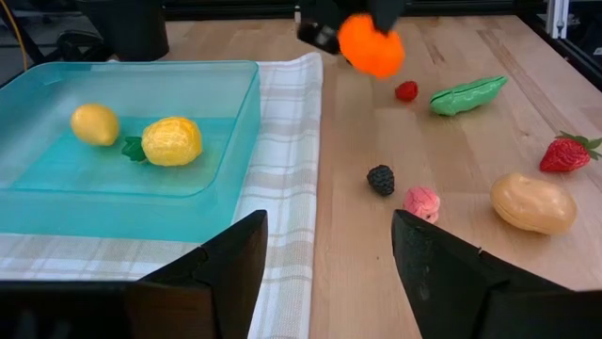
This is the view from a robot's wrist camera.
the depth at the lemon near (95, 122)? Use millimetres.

307 millimetres.

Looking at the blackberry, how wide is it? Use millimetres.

22 millimetres.

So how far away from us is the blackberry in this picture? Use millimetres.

263 millimetres.

